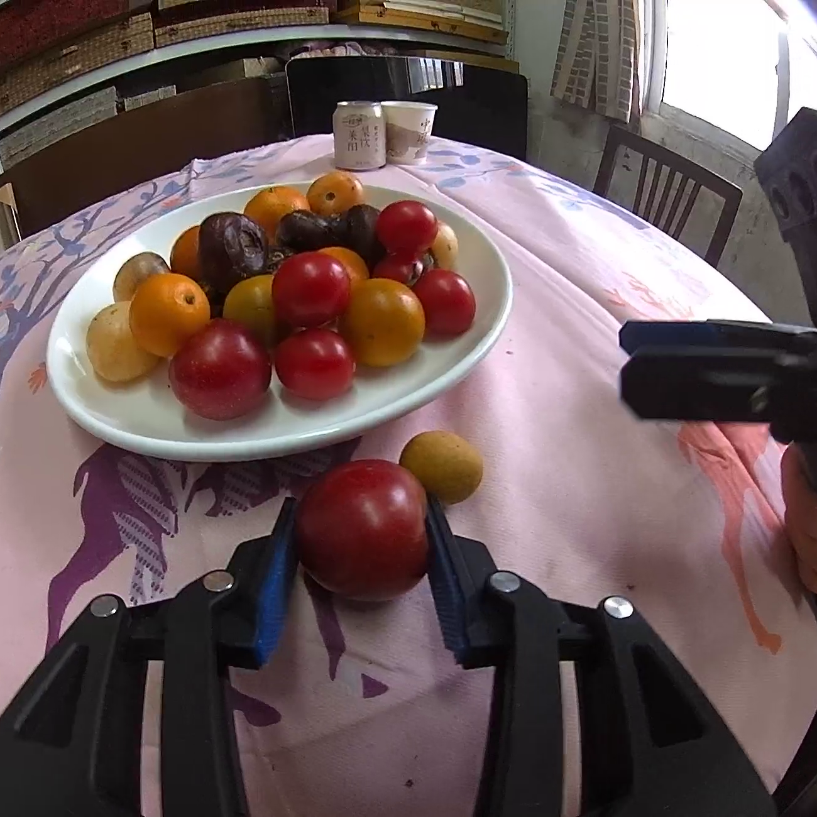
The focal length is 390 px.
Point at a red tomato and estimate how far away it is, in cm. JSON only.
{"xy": [360, 520], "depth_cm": 9.4}
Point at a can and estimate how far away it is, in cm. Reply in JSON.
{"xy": [360, 126], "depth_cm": 36.2}
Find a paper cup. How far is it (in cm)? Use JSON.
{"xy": [409, 120], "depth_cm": 37.3}
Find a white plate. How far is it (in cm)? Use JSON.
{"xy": [140, 418], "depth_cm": 15.0}
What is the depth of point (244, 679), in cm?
9.7
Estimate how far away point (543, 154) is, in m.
1.226
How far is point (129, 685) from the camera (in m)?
0.052
